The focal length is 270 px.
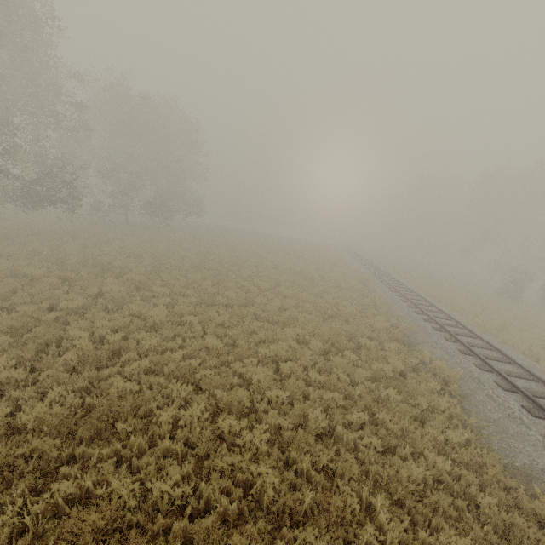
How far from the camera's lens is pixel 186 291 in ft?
44.3

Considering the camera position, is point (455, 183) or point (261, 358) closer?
point (261, 358)

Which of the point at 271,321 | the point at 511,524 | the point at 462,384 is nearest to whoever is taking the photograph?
the point at 511,524

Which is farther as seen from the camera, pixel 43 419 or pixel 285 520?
pixel 43 419

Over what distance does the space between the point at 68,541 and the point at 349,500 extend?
14.0 ft

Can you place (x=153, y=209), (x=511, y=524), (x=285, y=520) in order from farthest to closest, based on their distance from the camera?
(x=153, y=209) → (x=511, y=524) → (x=285, y=520)

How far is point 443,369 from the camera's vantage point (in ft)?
33.1

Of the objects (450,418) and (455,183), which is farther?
(455,183)

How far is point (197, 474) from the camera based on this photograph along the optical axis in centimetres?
514

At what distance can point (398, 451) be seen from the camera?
20.0ft

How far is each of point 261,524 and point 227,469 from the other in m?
0.97

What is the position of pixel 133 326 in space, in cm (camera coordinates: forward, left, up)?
(914, 467, -181)

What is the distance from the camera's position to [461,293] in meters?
26.0

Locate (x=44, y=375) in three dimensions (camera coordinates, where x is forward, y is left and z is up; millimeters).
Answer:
(6516, 5447, -2474)

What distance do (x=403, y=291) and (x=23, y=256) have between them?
81.5ft

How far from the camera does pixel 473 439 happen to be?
704cm

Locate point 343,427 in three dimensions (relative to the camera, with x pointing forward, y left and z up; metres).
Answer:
(6.67, -1.74, -3.78)

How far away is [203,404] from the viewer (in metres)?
6.01

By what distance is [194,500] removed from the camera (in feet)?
14.4

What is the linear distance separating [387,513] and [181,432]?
406 centimetres

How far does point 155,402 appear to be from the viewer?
253 inches
